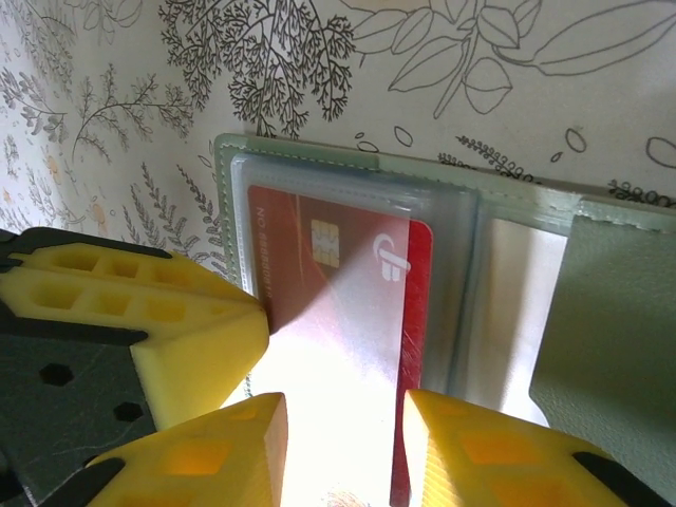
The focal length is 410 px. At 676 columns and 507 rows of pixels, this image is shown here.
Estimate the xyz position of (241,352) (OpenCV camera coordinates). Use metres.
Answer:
(-0.027, 0.027, 0.113)

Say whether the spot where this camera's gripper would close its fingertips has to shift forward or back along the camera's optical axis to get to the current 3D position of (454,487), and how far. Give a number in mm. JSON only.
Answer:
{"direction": "back", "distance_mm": 38}

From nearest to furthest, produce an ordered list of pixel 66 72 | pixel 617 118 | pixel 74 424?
pixel 617 118, pixel 74 424, pixel 66 72

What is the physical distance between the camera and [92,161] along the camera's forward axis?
20.7cm

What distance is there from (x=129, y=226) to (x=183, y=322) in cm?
12.7

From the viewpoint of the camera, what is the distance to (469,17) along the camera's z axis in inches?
2.97

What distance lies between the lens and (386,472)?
112mm

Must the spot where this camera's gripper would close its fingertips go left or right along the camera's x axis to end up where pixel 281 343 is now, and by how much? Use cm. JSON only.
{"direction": "left", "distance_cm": 1.9}

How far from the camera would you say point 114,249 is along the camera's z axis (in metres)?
0.121

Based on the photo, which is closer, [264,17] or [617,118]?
[617,118]

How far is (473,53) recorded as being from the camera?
0.077m

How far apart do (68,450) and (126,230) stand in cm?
13.6

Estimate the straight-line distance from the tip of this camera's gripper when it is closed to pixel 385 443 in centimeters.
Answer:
2.3

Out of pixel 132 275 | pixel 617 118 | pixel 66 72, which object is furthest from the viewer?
pixel 66 72

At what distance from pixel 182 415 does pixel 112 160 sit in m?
0.143

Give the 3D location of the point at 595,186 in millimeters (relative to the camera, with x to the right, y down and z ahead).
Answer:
(44, -12, 71)

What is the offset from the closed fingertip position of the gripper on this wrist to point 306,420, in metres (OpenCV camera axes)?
(-0.012, 0.018, 0.037)

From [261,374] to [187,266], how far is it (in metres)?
0.045

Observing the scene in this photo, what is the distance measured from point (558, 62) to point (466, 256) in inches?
1.52

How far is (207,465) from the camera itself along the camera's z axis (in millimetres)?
64

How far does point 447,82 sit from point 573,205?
0.111ft

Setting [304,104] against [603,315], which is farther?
[304,104]

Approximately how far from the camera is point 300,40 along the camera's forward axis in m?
0.102

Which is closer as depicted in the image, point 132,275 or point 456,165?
point 456,165

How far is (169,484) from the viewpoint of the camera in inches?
2.26

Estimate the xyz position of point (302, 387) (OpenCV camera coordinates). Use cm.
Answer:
(-1.2, 4.1, 12.6)

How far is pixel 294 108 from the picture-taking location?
0.110 m
